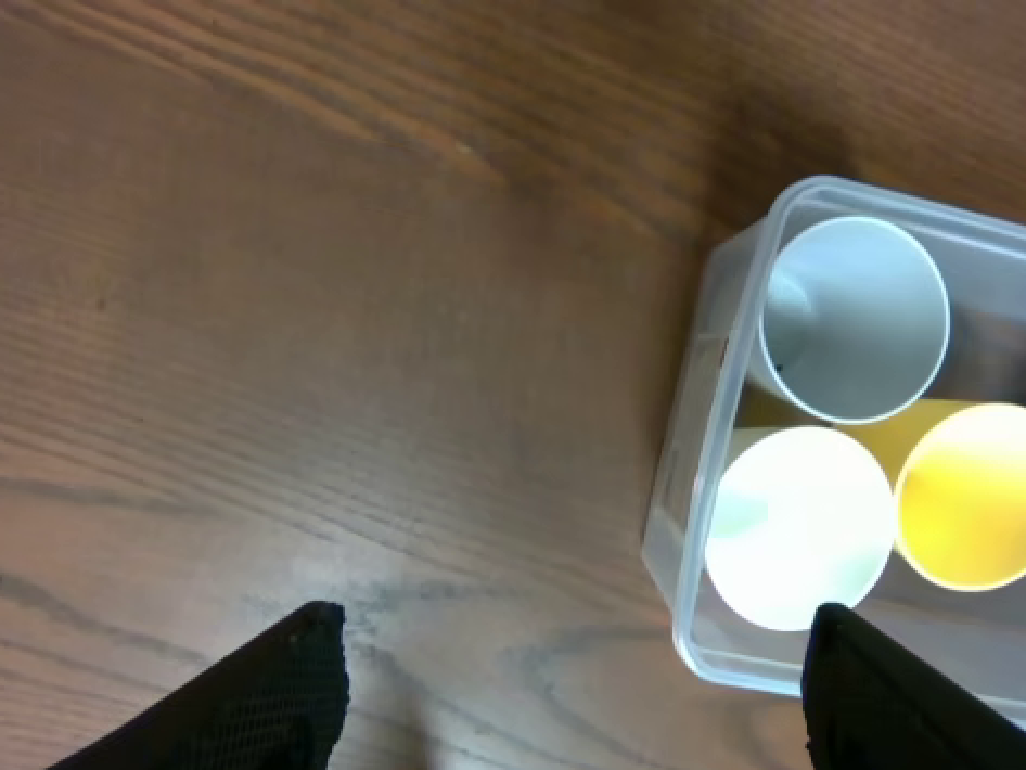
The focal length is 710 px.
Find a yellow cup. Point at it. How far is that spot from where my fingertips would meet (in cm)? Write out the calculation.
Where the fingertips would meet: at (562, 640), depth ~ 9.5 cm
Yellow cup: at (972, 456), depth ~ 28.5 cm
Ahead = object depth - fingertip depth = 28.5 - 9.5 = 19.0 cm
Right of the fingertips ~ 16.5 cm
Down from the fingertips ~ -0.7 cm
Distance = sqrt(ahead**2 + right**2 + down**2) = sqrt(19.0**2 + 16.5**2 + (-0.7)**2) = 25.2 cm
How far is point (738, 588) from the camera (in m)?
0.26
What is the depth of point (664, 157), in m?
0.34
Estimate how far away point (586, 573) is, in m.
0.35
